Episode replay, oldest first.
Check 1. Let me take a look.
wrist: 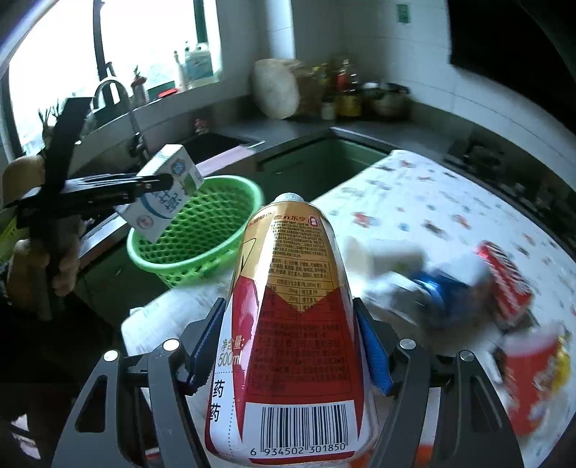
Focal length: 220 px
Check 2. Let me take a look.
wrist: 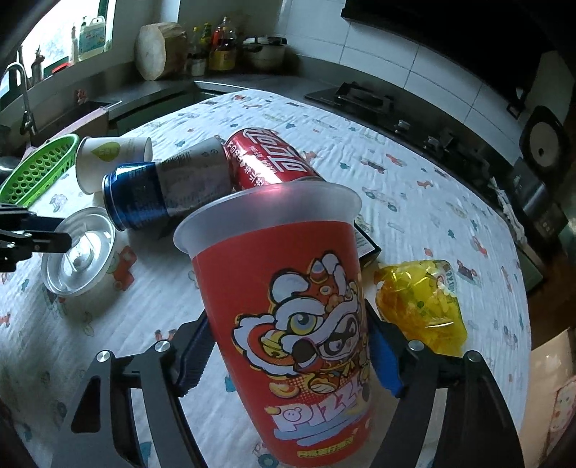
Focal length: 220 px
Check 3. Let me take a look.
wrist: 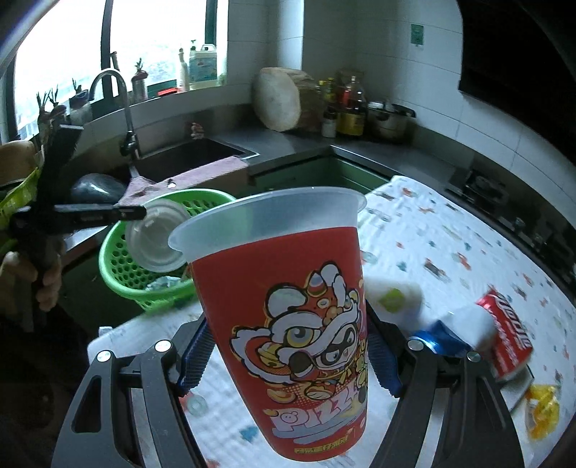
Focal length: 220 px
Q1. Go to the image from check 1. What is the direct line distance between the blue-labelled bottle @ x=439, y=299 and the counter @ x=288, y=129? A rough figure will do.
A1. Estimated: 31 in.

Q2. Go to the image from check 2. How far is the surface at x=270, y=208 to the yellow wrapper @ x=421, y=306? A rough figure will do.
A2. That's roughly 5 in.

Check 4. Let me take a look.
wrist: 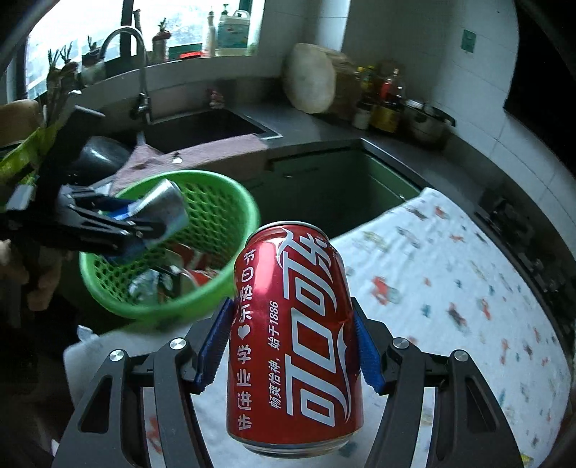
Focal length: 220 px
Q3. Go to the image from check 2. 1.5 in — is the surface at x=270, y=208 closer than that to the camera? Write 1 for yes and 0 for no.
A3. 0

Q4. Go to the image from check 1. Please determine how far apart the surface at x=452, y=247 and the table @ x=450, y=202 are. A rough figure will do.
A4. Somewhere around 6 in.

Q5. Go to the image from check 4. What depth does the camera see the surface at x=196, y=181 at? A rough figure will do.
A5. The camera is 14 in from the surface at x=196, y=181.

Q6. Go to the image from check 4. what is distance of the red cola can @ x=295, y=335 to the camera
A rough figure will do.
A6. Its depth is about 3 in.

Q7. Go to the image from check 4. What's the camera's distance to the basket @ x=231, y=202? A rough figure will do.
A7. The basket @ x=231, y=202 sits about 14 in away.

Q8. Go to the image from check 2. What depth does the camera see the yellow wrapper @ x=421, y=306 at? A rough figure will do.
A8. The yellow wrapper @ x=421, y=306 sits about 6 in away.

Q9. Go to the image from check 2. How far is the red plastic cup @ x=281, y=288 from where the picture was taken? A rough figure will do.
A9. 3 in or so.

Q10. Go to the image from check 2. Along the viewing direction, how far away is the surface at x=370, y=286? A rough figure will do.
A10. Around 7 in.

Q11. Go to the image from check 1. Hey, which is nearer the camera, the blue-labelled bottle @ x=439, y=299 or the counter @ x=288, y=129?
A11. Looks like the blue-labelled bottle.

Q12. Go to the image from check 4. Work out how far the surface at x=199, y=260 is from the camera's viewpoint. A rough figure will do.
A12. I'd say 15 in.

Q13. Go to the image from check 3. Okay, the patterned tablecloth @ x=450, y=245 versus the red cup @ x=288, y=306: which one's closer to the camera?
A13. Looks like the red cup.

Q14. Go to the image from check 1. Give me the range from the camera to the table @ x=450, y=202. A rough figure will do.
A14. Roughly 15 in.

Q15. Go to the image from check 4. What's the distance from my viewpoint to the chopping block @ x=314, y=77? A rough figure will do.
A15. Around 25 in.

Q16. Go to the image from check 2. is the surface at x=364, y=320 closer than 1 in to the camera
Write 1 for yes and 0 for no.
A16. 0

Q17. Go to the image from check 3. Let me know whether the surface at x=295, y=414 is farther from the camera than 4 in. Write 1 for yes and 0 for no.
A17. 0

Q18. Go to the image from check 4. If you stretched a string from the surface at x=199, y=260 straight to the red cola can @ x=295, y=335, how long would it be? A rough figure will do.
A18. Around 13 in.

